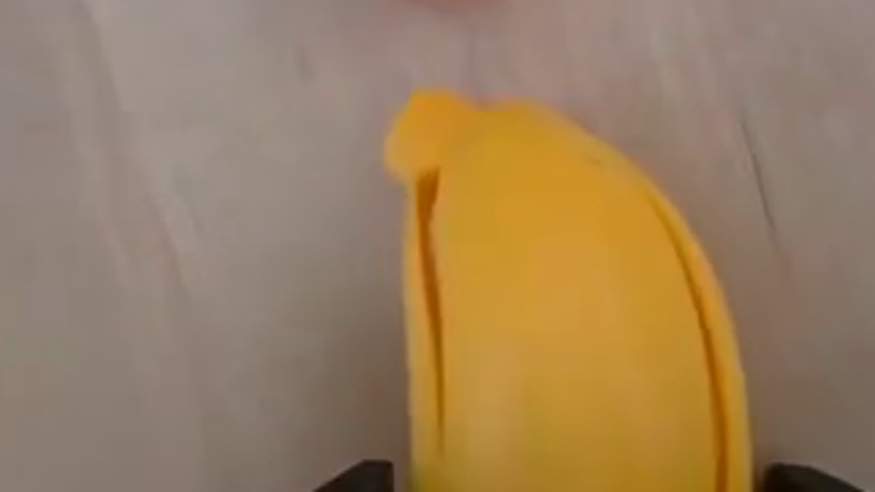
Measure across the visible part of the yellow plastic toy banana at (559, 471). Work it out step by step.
Physical size ~ 3.3 cm
Endpoints: (413, 461), (749, 485)
Apparent size = sqrt((749 - 413)**2 + (485 - 461)**2) = 337 px
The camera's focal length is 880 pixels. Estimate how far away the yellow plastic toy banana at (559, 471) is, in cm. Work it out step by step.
Depth = focal length * physical size / apparent size = 880 * 3.3 / 337 = 8.6 cm
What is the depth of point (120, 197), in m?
0.10
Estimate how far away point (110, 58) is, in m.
0.10
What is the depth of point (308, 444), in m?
0.10
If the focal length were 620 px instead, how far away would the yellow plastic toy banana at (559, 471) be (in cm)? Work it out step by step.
Depth = focal length * physical size / apparent size = 620 * 3.3 / 337 = 6.1 cm
